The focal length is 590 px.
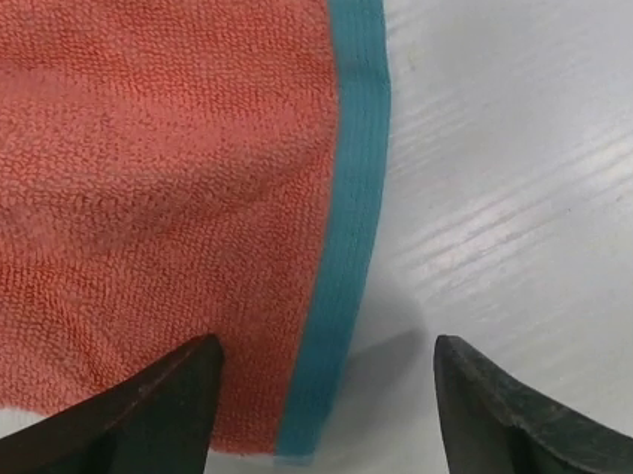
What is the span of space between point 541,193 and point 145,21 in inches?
4.19

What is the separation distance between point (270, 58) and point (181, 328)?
0.228ft

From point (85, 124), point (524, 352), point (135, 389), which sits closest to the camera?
point (135, 389)

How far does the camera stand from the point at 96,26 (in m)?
0.137

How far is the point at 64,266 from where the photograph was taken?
0.469 feet

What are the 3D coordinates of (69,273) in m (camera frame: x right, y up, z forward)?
(-0.059, -0.009, 0.144)

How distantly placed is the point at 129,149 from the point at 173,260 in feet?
0.092

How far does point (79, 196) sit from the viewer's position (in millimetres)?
135

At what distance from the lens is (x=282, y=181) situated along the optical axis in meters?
0.145

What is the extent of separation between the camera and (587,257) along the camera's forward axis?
6.25 inches

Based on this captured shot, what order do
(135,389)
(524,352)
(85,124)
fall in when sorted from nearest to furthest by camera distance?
(135,389)
(85,124)
(524,352)

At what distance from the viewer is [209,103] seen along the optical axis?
0.141m

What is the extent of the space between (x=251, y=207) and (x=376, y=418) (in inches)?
2.67

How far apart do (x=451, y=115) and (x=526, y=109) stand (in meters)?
0.020

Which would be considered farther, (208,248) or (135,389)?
(208,248)

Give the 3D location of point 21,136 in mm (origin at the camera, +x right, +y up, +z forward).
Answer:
(-65, 22, 134)

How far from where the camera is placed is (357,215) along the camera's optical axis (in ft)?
0.489

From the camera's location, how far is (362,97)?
0.145 metres

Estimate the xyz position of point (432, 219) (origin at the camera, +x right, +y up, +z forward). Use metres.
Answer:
(0.030, 0.004, 0.152)

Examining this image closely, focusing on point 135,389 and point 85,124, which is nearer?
point 135,389

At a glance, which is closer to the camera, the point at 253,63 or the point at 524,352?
the point at 253,63

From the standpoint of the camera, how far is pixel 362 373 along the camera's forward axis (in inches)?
6.18

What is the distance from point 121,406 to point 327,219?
0.232 ft
